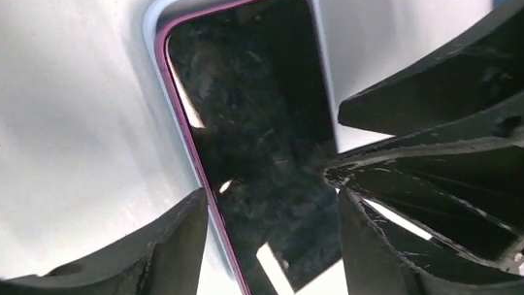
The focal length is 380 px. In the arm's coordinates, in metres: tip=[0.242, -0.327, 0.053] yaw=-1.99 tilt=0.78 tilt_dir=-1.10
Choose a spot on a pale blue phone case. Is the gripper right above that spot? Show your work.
Pale blue phone case: at (154, 19)
Spot straight below the gripper: (240, 178)
Error right in the picture ≈ -0.028 m
Error up in the picture ≈ 0.067 m
Picture right, in the arm's axes = (cos(yaw), sin(yaw)) = (cos(-1.99), sin(-1.99)) = (-0.407, -0.913)
Picture up, in the arm's axes = (-sin(yaw), cos(yaw)) = (0.913, -0.407)
Move = error right * picture right + error up * picture up = -0.028 * (-0.407, -0.913) + 0.067 * (0.913, -0.407) = (0.073, -0.002) m
New position = tip + move = (0.242, -0.327) + (0.073, -0.002) = (0.315, -0.329) m
Length of the move = sqrt(0.073^2 + (-0.002)^2) = 0.073 m
Lined up (within 0.02 m)? 0.073 >= 0.02, so no
